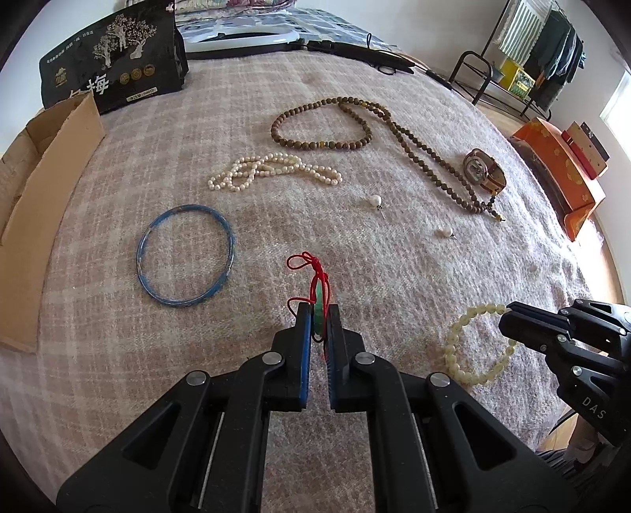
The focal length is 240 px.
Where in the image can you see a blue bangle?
(185,261)

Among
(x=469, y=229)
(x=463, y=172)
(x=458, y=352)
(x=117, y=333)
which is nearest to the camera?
(x=117, y=333)

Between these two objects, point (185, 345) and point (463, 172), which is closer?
point (185, 345)

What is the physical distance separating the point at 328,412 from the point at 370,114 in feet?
0.913

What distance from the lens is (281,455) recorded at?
0.308ft

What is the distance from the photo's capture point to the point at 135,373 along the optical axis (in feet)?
0.321

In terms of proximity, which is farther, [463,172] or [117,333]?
[463,172]

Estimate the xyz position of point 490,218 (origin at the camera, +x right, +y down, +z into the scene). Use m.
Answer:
(0.180, -0.031, 0.203)

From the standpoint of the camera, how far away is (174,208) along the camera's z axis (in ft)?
0.483

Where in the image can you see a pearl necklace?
(272, 170)

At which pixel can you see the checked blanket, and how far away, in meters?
(394, 284), 0.150 meters

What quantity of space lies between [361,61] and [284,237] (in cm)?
40.8

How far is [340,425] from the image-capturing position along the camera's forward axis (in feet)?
0.349

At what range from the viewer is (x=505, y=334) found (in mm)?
119

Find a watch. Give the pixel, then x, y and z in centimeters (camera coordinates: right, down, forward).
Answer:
(483, 172), at (18.2, -8.3, 21.0)

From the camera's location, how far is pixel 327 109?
232 millimetres

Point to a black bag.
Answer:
(114, 75)

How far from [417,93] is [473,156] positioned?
7.11 inches

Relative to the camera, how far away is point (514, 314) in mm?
113

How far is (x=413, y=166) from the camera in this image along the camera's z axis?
208mm

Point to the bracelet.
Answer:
[453, 343]

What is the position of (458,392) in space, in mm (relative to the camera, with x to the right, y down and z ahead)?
(45, 45, 56)

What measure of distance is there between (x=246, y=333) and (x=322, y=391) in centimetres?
5.2
